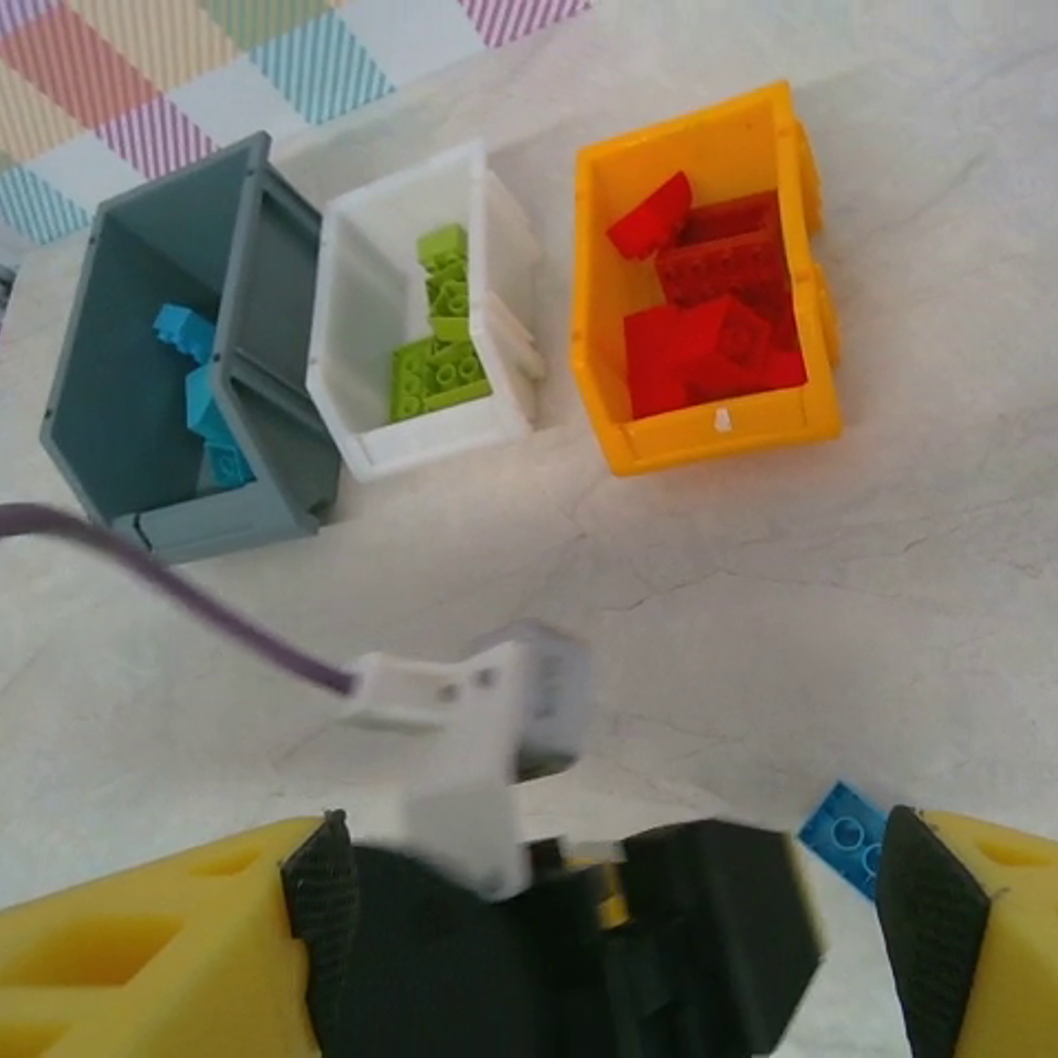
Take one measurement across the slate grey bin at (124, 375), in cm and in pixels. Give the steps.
True span ~ 25.9 cm
Opposite edges: (168, 175), (199, 558)
Span in the image = sqrt((199 - 168)**2 + (558 - 175)**2) = 384 px
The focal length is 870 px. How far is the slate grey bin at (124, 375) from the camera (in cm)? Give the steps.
Depth = focal length * true span / span in the image = 870 * 25.9 / 384 = 58.7 cm
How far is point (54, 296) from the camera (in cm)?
81.8
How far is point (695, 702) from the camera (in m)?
0.426
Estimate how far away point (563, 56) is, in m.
0.630
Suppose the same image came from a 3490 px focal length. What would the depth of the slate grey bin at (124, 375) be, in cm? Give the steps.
Depth = focal length * true span / span in the image = 3490 * 25.9 / 384 = 235.4 cm
